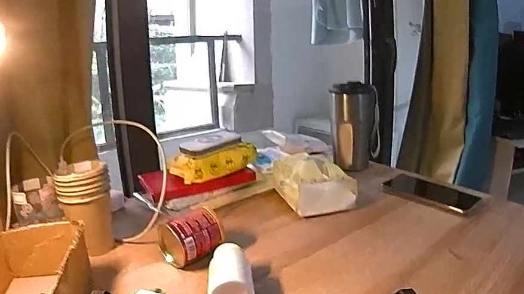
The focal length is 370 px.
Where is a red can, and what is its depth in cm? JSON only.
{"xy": [193, 234], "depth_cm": 40.7}
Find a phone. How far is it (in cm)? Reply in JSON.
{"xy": [402, 185], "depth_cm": 58.1}
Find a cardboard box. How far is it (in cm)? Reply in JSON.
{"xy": [11, 263], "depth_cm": 37.4}
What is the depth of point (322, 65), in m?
2.61
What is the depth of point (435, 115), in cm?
109.5
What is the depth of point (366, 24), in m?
1.10
